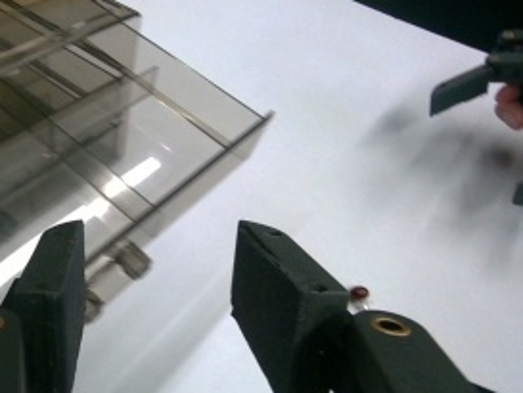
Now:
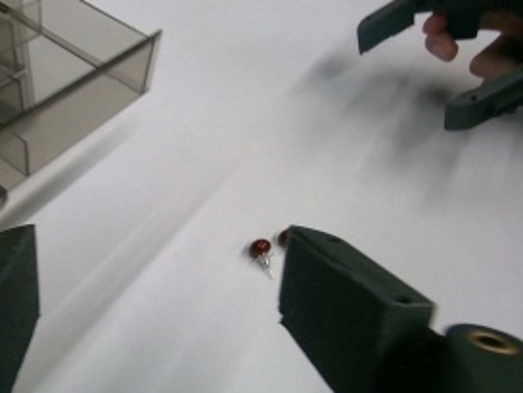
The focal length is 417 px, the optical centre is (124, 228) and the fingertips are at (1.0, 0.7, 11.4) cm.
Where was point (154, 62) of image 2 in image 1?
[259, 136]
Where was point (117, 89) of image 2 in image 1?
[232, 161]
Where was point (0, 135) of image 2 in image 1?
[151, 215]
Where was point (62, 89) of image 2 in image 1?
[199, 169]
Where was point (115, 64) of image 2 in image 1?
[239, 143]
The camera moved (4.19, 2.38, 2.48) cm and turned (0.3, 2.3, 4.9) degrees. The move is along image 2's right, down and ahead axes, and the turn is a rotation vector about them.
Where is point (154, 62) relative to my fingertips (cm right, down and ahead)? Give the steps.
Same point in image 1: (259, 136)
Lens distortion: small
Corrected for the turn = (259, 136) rotated by (-0.3, -2.3, -4.9) degrees = (232, 129)
Parallax in x = 232 - 154 = 78 px
Pixels from centre = 232 - 124 = 108 px
Depth = (focal length * move right - pixels from centre * move ahead) / parallax = (417 * 4.19 - 108 * 2.48) / 78 = (1747.23 - 267.84) / 78 = 1479.39 / 78 = 19.0 cm
Right of the camera = (x - centre x) * depth / focal length = (154 - 124) * 19.0 / 417 = 1.4 cm
Down from the camera = (y - centre y) * depth / focal length = (62 - 228) * 19.0 / 417 = -7.6 cm
Offset = (right, down, depth) - fingertips = (1.4, -7.6, 19.0) - (1.0, 0.7, 11.4) = (0.4, -8.3, 7.6) cm
Between the fingers? no
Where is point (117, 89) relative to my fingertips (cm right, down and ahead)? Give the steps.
Same point in image 1: (232, 161)
Lens distortion: small
Corrected for the turn = (232, 161) rotated by (-0.3, -2.3, -4.9) degrees = (208, 156)
Parallax in x = 208 - 117 = 91 px
Pixels from centre = 208 - 124 = 84 px
Depth = (focal length * move right - pixels from centre * move ahead) / parallax = (417 * 4.19 - 84 * 2.48) / 91 = (1747.23 - 208.32) / 91 = 1538.91 / 91 = 16.9 cm
Right of the camera = (x - centre x) * depth / focal length = (117 - 124) * 16.9 / 417 = -0.3 cm
Down from the camera = (y - centre y) * depth / focal length = (89 - 228) * 16.9 / 417 = -5.6 cm
Offset = (right, down, depth) - fingertips = (-0.3, -5.6, 16.9) - (1.0, 0.7, 11.4) = (-1.3, -6.3, 5.5) cm
Between the fingers? no
